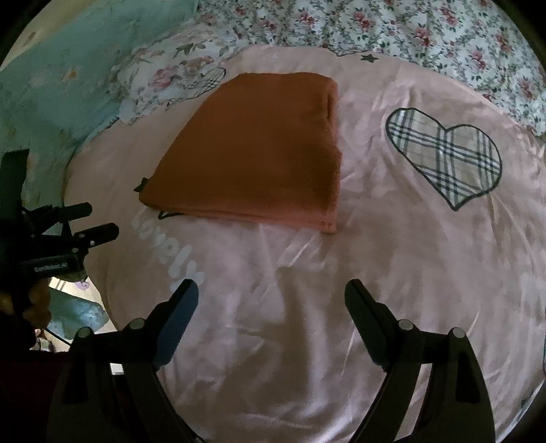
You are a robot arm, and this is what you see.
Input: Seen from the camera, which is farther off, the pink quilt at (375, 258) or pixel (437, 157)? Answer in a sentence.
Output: Between the pink quilt at (375, 258) and pixel (437, 157), the greater distance from the camera belongs to pixel (437, 157).
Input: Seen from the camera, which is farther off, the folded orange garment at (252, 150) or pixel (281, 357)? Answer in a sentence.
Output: Between the folded orange garment at (252, 150) and pixel (281, 357), the greater distance from the camera belongs to the folded orange garment at (252, 150).
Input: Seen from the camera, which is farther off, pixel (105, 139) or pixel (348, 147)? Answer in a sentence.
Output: Between pixel (105, 139) and pixel (348, 147), the greater distance from the camera belongs to pixel (105, 139).
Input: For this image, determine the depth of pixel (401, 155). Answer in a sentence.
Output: Pixel (401, 155) is at a depth of 9.0 inches.
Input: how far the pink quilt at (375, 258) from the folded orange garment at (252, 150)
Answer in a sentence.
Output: As the crow flies, the pink quilt at (375, 258) to the folded orange garment at (252, 150) is 6.6 inches.
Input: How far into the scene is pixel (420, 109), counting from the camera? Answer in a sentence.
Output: The picture puts pixel (420, 109) at a depth of 9.7 inches.
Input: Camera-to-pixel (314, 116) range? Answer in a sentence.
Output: The depth at pixel (314, 116) is 9.1 inches.
